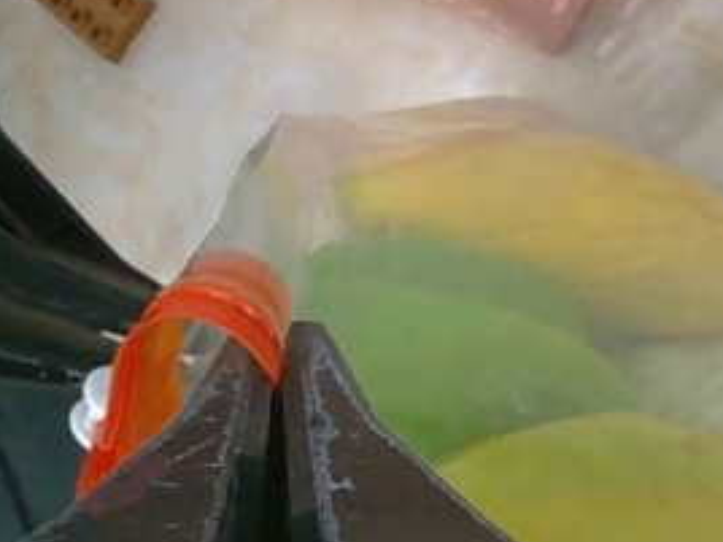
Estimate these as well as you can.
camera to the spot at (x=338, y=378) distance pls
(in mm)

I'd say 121 mm.

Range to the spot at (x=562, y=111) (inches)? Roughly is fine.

Looks like 16 in.

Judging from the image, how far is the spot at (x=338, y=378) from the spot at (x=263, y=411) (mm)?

10 mm or so.

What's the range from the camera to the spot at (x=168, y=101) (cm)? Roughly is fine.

Approximately 48 cm.

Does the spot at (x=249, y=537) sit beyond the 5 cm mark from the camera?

yes

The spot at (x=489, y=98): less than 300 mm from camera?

no

